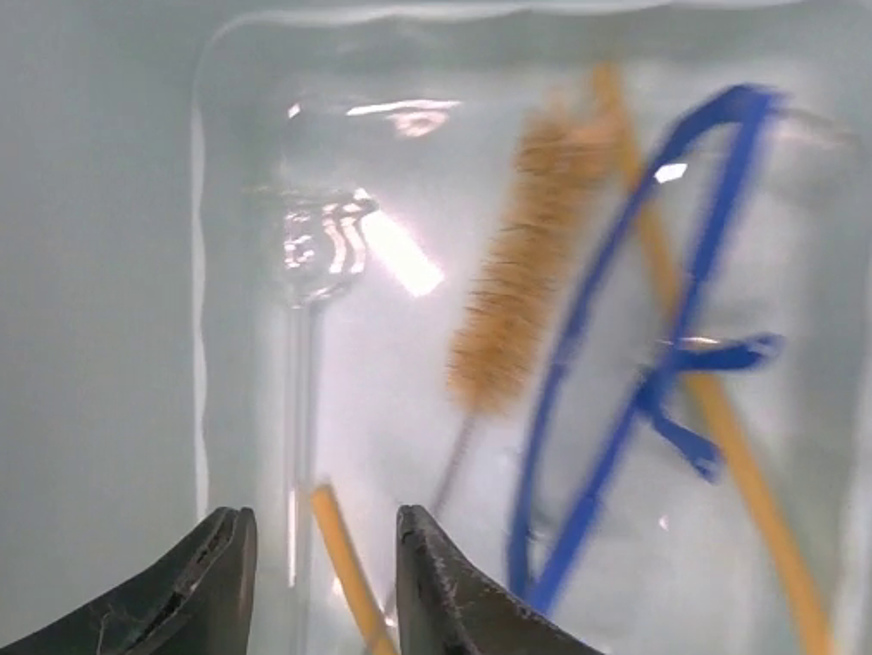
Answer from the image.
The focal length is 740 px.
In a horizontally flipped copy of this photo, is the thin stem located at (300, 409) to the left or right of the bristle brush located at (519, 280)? right
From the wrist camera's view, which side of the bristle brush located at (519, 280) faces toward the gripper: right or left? left
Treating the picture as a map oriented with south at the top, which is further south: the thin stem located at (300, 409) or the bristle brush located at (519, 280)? the bristle brush
